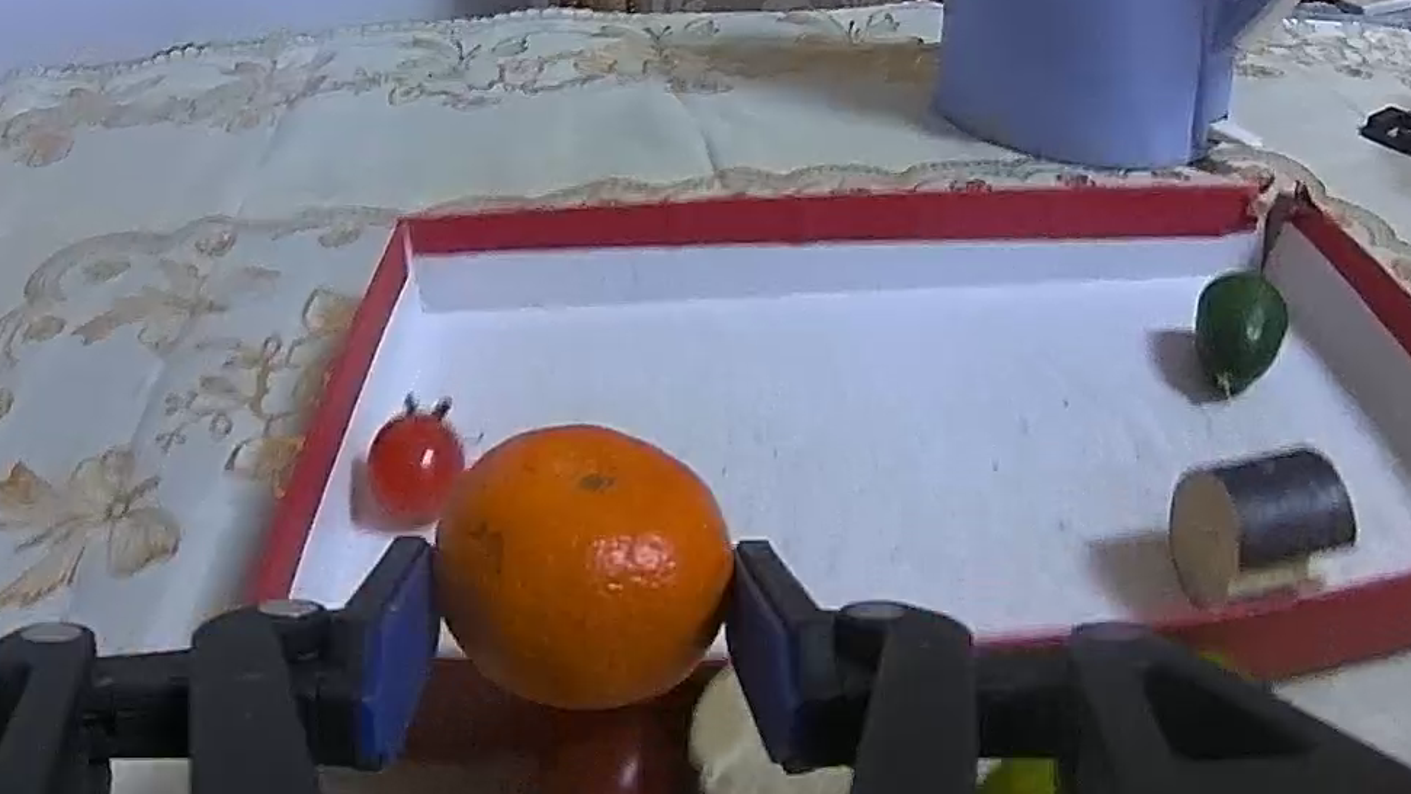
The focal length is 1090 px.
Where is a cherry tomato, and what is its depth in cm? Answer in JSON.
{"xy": [411, 457], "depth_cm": 26.1}
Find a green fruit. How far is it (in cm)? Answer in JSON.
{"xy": [1243, 319], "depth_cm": 28.3}
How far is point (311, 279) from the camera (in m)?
0.391
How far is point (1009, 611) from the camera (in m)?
0.228
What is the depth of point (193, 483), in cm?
28.7
